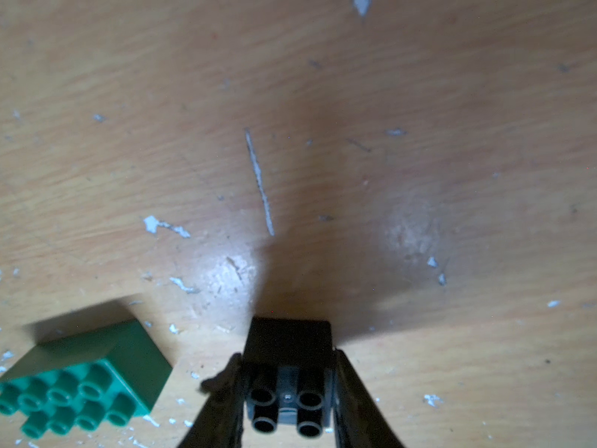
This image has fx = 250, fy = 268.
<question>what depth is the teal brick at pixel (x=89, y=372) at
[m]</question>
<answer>~0.088 meters</answer>
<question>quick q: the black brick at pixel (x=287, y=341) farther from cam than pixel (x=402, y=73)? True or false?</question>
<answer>True</answer>
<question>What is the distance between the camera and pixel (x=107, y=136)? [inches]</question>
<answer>~2.9 inches</answer>
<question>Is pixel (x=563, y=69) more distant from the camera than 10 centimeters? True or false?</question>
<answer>False</answer>
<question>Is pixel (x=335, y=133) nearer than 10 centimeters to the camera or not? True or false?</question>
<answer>True</answer>
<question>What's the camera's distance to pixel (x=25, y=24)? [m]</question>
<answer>~0.062 meters</answer>
